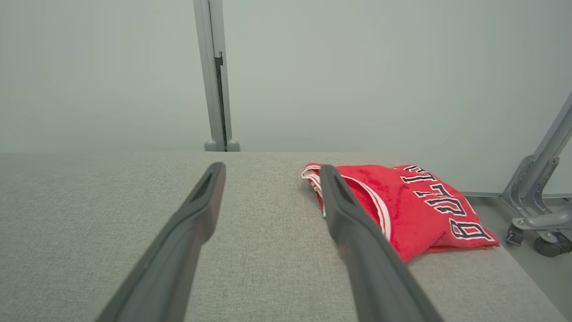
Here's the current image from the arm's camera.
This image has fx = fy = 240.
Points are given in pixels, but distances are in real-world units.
As the crow flies, the point at 243,303 to the point at 64,21 is 77cm.
As the crow flies, the point at 168,259 to the point at 228,264 is 20cm.
As the crow flies, the point at 314,79 to the point at 172,81 is 38cm.
